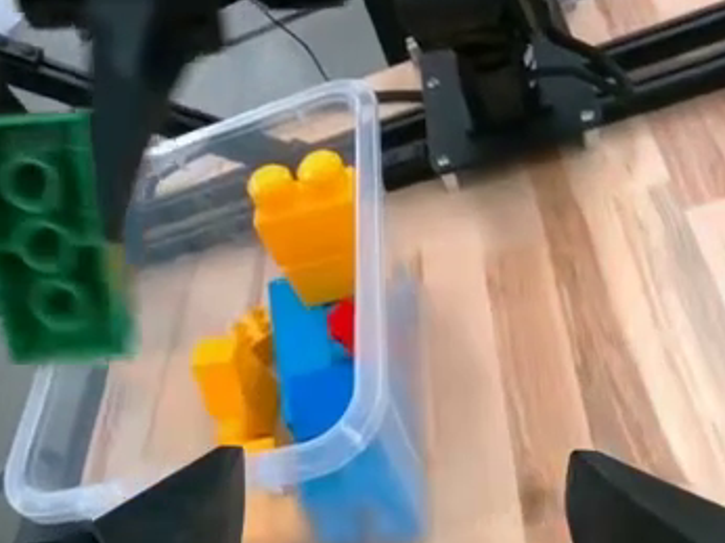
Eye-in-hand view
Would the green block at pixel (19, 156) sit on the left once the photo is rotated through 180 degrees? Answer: no
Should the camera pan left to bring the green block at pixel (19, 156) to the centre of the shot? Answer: yes
